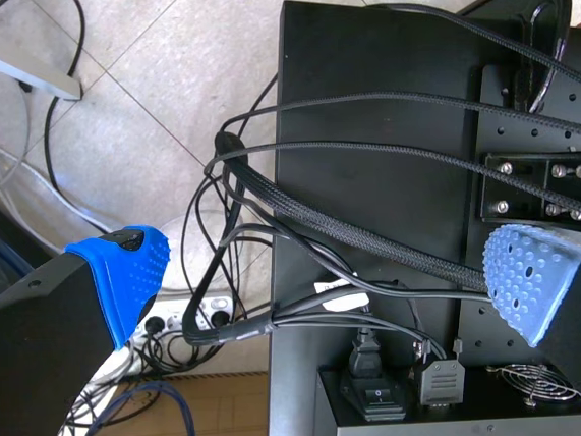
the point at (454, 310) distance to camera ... 13.6 inches
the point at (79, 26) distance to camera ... 29.3 inches
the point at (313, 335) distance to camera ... 13.3 inches
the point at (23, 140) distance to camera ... 29.8 inches
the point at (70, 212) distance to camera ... 30.8 inches
